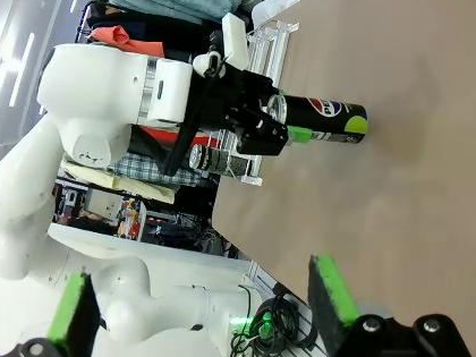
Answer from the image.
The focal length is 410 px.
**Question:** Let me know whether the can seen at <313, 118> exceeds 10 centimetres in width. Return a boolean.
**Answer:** False

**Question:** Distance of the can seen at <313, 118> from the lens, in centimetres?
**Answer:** Around 53.3 centimetres.

